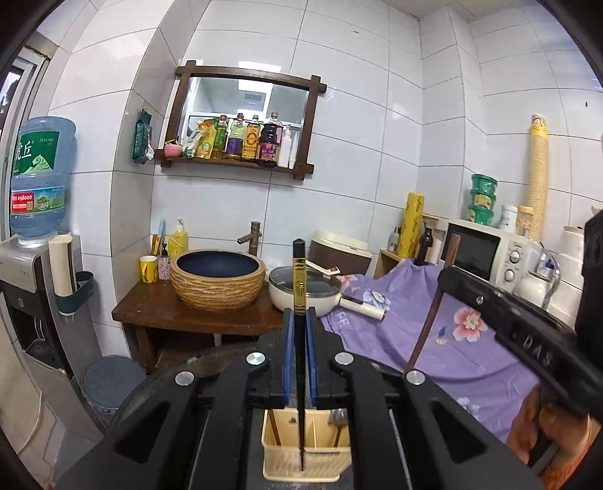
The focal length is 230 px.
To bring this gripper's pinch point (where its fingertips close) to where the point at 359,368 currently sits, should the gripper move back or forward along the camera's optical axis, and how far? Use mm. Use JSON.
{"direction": "back", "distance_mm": 60}

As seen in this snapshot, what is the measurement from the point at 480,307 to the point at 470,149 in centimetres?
127.7

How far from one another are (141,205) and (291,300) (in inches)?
30.81

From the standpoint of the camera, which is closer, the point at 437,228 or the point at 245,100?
the point at 245,100

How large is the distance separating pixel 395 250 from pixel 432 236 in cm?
27.5

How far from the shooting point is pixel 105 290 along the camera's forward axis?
24.94 inches

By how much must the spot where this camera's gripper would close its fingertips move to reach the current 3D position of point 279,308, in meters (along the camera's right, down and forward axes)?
(-0.079, 0.169, 0.720)

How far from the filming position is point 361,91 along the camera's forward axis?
1049 mm

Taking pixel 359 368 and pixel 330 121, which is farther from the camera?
pixel 330 121

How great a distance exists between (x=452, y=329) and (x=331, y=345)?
0.886 meters

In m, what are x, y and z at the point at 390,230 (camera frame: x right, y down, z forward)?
(0.548, -0.150, 1.332)

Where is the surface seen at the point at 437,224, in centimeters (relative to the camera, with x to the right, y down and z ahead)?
(72.2, -15.8, 106.3)

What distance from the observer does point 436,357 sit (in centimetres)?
65.9

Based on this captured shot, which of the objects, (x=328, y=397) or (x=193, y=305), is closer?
(x=328, y=397)

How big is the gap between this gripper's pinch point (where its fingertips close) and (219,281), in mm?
643

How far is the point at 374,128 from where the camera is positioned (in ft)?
3.714

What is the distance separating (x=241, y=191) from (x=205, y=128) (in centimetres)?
35.9

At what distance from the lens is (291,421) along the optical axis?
0.921ft

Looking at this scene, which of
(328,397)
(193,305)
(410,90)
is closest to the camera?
(328,397)

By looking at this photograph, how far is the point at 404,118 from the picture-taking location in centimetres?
115.3

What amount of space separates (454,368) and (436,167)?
1075 millimetres

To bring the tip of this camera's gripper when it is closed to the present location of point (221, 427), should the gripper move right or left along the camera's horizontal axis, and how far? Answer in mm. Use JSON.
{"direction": "left", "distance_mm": 21}

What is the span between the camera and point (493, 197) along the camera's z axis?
2.551ft

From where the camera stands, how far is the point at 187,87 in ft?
2.661

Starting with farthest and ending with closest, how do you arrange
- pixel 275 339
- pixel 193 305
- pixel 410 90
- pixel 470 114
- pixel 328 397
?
pixel 410 90 > pixel 470 114 > pixel 193 305 > pixel 275 339 > pixel 328 397

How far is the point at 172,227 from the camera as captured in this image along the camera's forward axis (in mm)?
1022

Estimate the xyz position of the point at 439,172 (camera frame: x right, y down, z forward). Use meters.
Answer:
(0.796, -0.473, 1.096)
